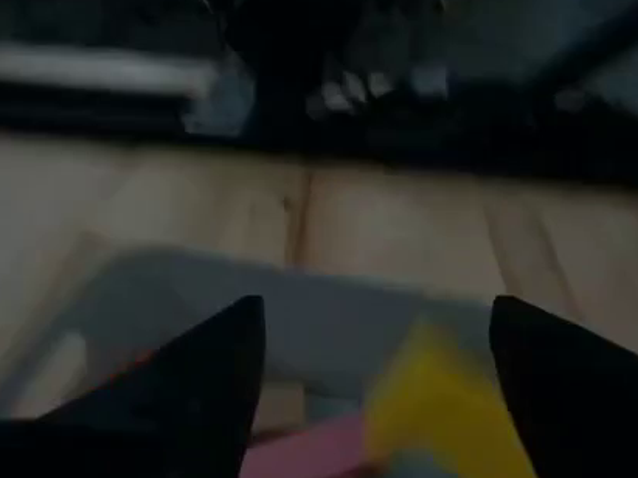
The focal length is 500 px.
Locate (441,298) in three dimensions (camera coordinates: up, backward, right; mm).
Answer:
(-24, -198, 49)

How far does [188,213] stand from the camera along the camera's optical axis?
1.220 feet

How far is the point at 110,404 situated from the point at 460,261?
1.004ft

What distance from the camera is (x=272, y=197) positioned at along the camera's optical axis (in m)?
0.391

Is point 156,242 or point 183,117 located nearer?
point 156,242

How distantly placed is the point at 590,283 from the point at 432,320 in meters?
0.187

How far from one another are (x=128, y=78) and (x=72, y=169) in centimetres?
16.7

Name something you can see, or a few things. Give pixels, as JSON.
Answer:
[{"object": "yellow block", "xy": [435, 408]}]

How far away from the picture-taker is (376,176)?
16.59 inches

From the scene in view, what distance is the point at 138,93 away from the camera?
49.0 cm

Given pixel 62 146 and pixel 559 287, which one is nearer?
pixel 559 287

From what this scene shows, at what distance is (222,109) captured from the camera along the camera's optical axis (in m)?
0.453

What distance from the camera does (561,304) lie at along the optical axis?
315 mm

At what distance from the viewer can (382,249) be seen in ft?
1.148

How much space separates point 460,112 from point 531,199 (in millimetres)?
97

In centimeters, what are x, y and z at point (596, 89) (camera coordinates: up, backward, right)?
(15.2, -49.4, 28.1)

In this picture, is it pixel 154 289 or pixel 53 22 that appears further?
pixel 53 22

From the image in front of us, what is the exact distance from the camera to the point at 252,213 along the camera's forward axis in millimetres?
376
